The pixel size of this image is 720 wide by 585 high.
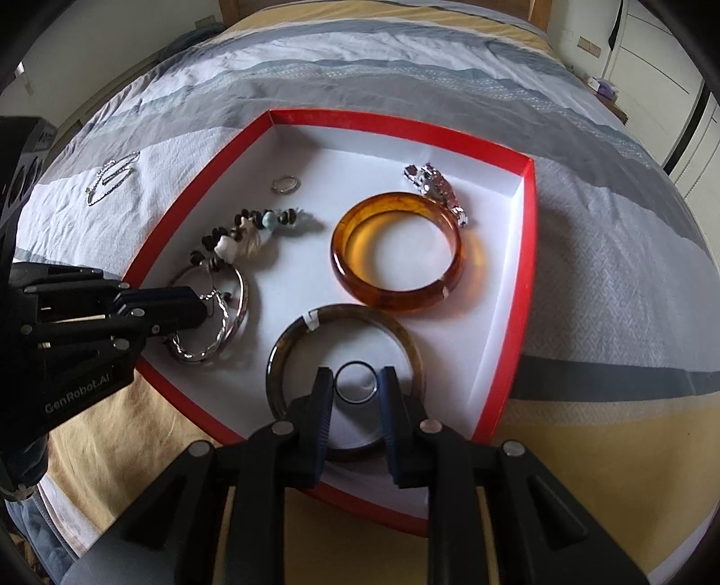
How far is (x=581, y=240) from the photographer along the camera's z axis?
5.80 inches

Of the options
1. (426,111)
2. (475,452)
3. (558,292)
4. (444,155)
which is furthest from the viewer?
(426,111)

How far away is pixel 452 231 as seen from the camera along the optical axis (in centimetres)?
14.6

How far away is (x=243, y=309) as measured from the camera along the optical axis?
14.4 cm

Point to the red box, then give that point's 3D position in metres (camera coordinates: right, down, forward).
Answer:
(524, 252), at (0.082, -0.025, 0.116)

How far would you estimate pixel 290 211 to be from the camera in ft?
0.528

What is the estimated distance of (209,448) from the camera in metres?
0.063

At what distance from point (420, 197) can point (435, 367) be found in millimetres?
99

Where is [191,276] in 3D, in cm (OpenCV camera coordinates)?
(-10.7, -1.7, 15.6)

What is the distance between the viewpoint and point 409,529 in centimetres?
7.1

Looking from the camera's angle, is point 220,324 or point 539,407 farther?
point 220,324

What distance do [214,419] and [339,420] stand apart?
0.059m

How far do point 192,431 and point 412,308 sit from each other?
133 millimetres

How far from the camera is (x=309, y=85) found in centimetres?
26.5

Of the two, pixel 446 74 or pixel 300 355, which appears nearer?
pixel 300 355

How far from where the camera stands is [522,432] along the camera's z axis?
107 mm

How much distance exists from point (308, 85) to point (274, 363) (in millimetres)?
335

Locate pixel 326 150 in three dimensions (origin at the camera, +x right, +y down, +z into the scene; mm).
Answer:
(-24, -122, 196)
